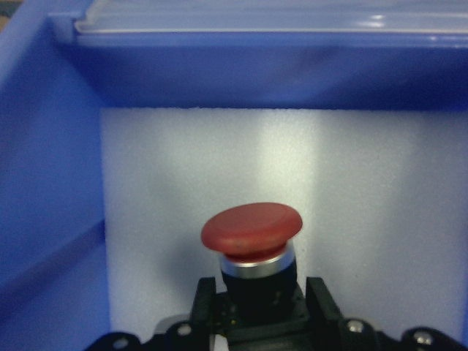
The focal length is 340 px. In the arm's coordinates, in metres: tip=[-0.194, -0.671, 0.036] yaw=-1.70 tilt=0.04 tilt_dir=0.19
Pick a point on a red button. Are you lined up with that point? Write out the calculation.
Red button: pixel (252, 232)
Spot straight below the gripper: (260, 297)
Error right in the picture: about -0.004 m
Error up in the picture: about 0.039 m
Picture right, in the arm's axes = (cos(yaw), sin(yaw)) = (cos(-1.70), sin(-1.70)) = (-0.129, -0.992)
Picture up, in the arm's axes = (-sin(yaw), cos(yaw)) = (0.992, -0.129)
Move = error right * picture right + error up * picture up = -0.004 * (-0.129, -0.992) + 0.039 * (0.992, -0.129) = (0.039, -0.001) m
Target = tip + move = (-0.194, -0.671) + (0.039, -0.001) = (-0.155, -0.672) m
Length of the move = sqrt(0.039^2 + (-0.001)^2) = 0.039 m
Lined up (within 0.02 m)? 0.039 >= 0.02, so no
